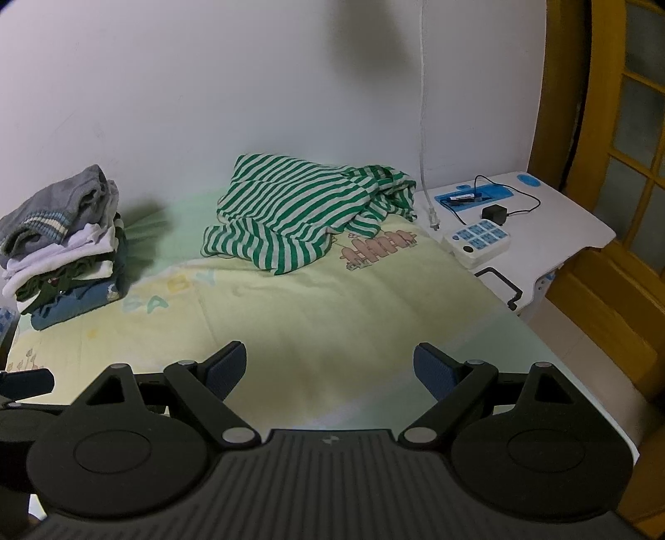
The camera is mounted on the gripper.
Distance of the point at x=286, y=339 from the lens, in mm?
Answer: about 318 mm
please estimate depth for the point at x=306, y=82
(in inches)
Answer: about 21.3 in
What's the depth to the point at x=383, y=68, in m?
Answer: about 0.578 m
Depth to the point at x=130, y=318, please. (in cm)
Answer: about 35.2 cm
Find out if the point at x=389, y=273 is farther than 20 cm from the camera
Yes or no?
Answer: yes
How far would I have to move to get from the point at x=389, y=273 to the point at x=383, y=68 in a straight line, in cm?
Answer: about 50.3 cm
